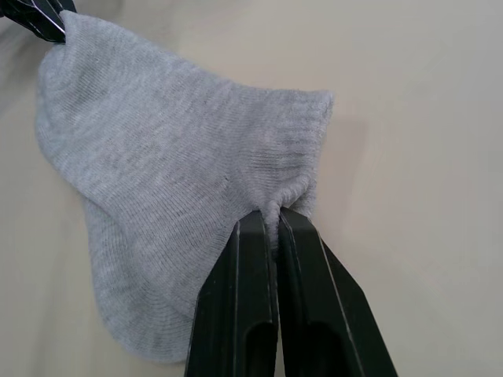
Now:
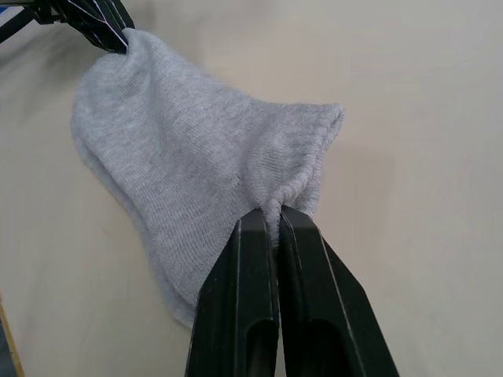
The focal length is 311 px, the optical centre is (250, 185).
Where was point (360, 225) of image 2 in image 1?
[330, 234]
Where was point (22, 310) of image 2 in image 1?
out of view
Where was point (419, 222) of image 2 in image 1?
[403, 233]
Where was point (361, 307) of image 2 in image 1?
on the gripper
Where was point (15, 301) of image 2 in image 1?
out of view
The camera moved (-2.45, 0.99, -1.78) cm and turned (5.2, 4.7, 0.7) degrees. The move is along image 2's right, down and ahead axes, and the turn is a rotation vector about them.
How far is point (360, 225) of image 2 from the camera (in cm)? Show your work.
Same point in image 1: (330, 234)
Lens distortion: small
Corrected for the turn = (330, 234) rotated by (-5.2, -4.7, -0.7) degrees = (305, 261)
Shift in x = 305 − 360 = -55 px
Pixels from centre = 305 − 250 = 55 px
Depth = (focal length × move right − pixels from centre × move ahead) ÷ shift = (311 × (-2.45) − 55 × (-1.78)) ÷ (-55) = (-761.95 − (-97.9)) ÷ (-55) = -664.05 ÷ (-55) = 12.1 cm
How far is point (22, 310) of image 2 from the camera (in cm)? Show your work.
Same point in image 1: out of view, so can't triangulate
Depth by eye ≈ 15.7 cm
